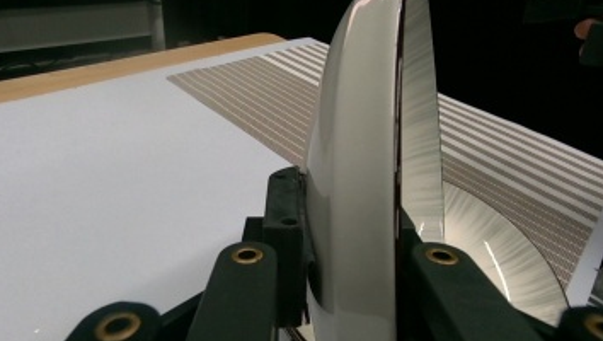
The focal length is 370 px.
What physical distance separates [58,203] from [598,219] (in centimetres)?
47.5

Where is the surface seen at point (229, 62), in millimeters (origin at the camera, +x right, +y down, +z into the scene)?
(-102, -151, 517)

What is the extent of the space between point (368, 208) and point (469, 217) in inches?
9.25

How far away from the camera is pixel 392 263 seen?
7.2 centimetres

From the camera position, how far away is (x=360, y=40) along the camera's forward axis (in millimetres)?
77

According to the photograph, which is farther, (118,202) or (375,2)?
(118,202)

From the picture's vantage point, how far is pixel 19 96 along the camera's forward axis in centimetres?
39.2

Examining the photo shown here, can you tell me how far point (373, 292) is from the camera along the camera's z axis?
0.07 meters

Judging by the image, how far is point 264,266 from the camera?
70 mm

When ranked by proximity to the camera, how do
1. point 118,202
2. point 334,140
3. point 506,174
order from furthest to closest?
point 506,174
point 118,202
point 334,140

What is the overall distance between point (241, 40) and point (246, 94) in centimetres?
24.4

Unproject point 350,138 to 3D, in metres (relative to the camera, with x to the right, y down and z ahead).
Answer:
(0.010, -0.006, 0.075)

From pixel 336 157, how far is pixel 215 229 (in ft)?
0.70

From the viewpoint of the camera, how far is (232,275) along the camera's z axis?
67 millimetres

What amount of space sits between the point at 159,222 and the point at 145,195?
0.110 feet

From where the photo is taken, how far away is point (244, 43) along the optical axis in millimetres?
634

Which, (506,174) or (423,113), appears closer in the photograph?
(423,113)

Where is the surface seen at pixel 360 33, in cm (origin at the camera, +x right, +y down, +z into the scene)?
(1.2, -2.8, 7.8)

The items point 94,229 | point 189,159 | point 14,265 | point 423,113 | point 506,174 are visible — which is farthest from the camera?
point 506,174

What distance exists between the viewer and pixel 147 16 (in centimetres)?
166.1

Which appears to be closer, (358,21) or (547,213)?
(358,21)

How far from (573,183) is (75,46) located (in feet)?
5.93

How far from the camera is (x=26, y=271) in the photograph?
22.0cm
